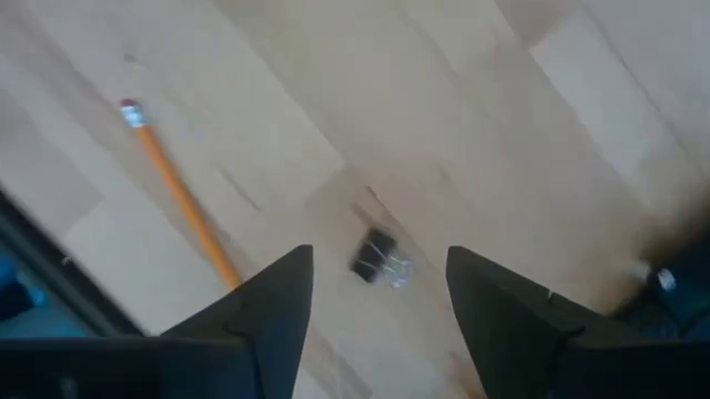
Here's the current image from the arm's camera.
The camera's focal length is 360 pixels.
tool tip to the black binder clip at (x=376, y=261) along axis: 4.8in
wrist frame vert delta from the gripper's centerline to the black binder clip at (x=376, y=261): down: 2.8in
